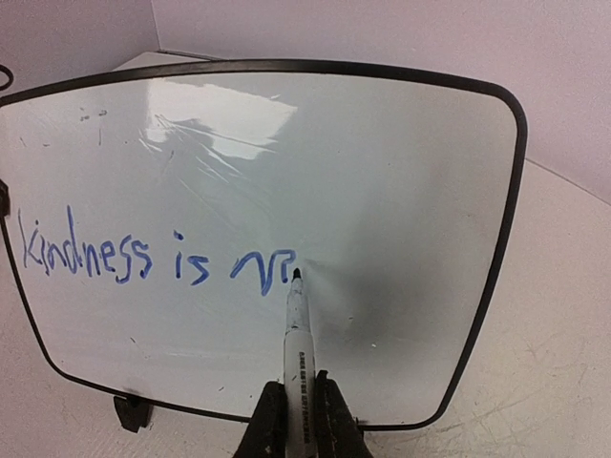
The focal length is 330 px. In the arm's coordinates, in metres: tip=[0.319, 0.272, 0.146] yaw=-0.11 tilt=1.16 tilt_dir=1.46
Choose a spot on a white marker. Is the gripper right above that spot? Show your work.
White marker: at (300, 372)
Going straight down, the gripper lands at: (305, 395)
Error right in the image ≈ -0.002 m
Error up in the image ≈ 0.006 m
Image right, in the arm's axes = (cos(yaw), sin(yaw)) = (cos(-0.11), sin(-0.11)) = (0.994, -0.110)
Image up, in the arm's axes = (-sin(yaw), cos(yaw)) = (0.110, 0.994)
Move = error right × image right + error up × image up = -0.002 × (0.994, -0.110) + 0.006 × (0.110, 0.994) = (-0.001, 0.006) m
New position = tip + move = (0.319, 0.272) + (-0.001, 0.006) = (0.318, 0.278) m
Distance to move = √((-0.001)² + 0.006²) = 0.006 m
Lined up (within 0.02 m)? 0.006 < 0.02, so yes
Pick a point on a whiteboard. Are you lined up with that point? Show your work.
Whiteboard: at (170, 188)
Going straight down, the gripper lands at: (305, 395)
Error right in the image ≈ -0.058 m
Error up in the image ≈ 0.081 m
Image right, in the arm's axes = (cos(yaw), sin(yaw)) = (cos(-0.11), sin(-0.11)) = (0.994, -0.110)
Image up, in the arm's axes = (-sin(yaw), cos(yaw)) = (0.110, 0.994)
Move = error right × image right + error up × image up = -0.058 × (0.994, -0.110) + 0.081 × (0.110, 0.994) = (-0.049, 0.087) m
New position = tip + move = (0.319, 0.272) + (-0.049, 0.087) = (0.270, 0.359) m
Distance to move = √((-0.049)² + 0.087²) = 0.100 m
Lined up (within 0.02 m)? 0.100 ≥ 0.02, so no
